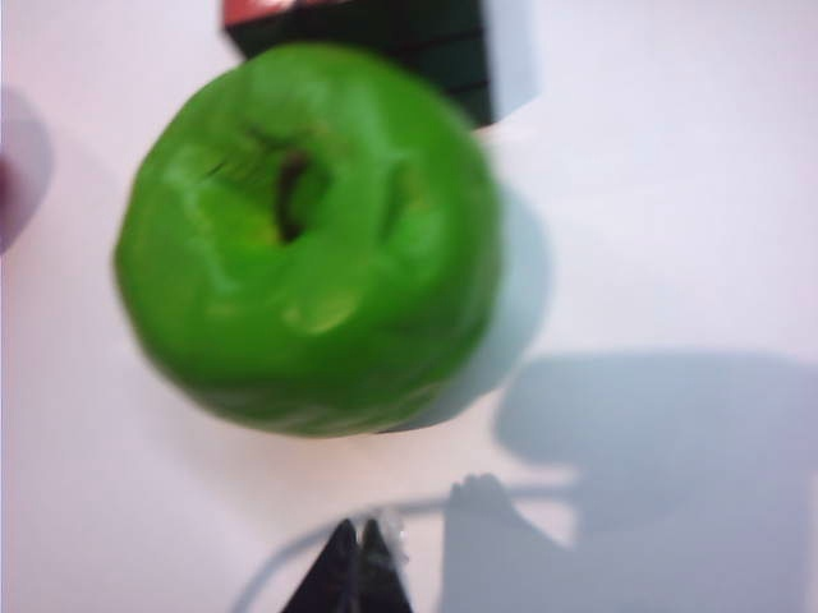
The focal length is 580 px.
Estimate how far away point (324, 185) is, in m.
0.099
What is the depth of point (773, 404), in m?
0.138
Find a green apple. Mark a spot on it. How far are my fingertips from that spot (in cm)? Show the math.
Where the fingertips would meet: pixel (362, 530), depth ≈ 9.6 cm
Green apple: pixel (308, 235), depth ≈ 9.9 cm
Ahead = object depth − fingertip depth = 9.9 − 9.6 = 0.3 cm
Right of the fingertips ≈ -0.9 cm
Down from the fingertips ≈ -4.9 cm
Total distance = √(ahead² + right² + down²) = √(0.3² + (-0.9)² + (-4.9)²) = 5.0 cm
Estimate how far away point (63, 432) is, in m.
0.178
